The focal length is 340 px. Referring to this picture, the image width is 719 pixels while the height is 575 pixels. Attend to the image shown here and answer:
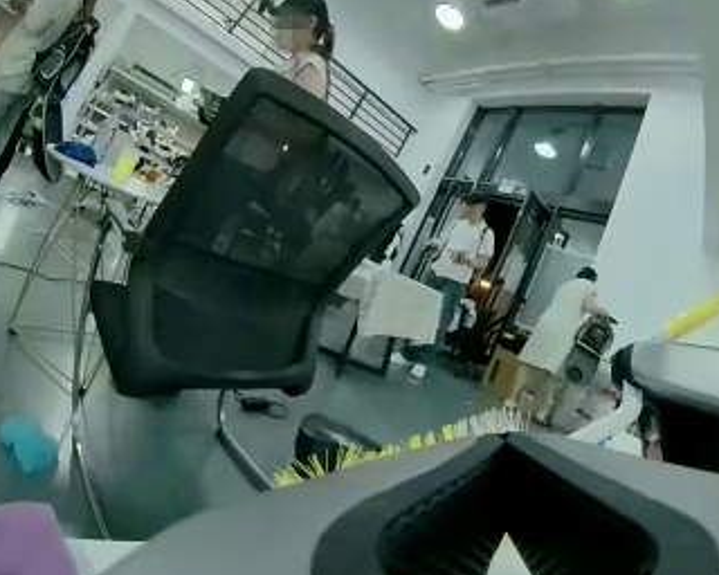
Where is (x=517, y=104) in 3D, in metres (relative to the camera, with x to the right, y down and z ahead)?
(2.259, -2.917, 4.521)

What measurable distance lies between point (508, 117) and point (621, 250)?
3075 mm

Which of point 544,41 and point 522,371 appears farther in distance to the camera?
point 544,41

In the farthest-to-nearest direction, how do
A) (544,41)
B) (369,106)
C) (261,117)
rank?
1. (369,106)
2. (544,41)
3. (261,117)

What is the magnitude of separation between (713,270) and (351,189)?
3.307m

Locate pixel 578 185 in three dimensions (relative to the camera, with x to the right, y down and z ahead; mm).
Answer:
(2614, -1315, 3510)

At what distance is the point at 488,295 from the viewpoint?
11.742 feet

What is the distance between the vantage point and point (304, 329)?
0.893m

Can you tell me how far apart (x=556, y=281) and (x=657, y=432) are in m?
3.860

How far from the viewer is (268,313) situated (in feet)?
2.676

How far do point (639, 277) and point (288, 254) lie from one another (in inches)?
126.86

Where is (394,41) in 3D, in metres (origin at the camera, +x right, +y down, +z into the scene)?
(0.288, -4.065, 5.067)

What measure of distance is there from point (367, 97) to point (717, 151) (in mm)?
5066

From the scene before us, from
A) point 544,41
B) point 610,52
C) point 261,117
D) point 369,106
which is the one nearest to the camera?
point 261,117

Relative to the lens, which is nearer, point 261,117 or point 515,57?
point 261,117

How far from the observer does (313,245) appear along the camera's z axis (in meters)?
0.789

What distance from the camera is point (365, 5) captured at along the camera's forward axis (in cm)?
464.4

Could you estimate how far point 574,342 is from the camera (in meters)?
2.322

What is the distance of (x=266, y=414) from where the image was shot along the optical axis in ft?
4.786

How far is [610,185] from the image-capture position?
10.386 ft

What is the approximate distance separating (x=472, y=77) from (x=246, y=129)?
18.099 feet

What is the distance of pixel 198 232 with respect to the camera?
25.44 inches

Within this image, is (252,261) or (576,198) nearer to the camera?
(252,261)
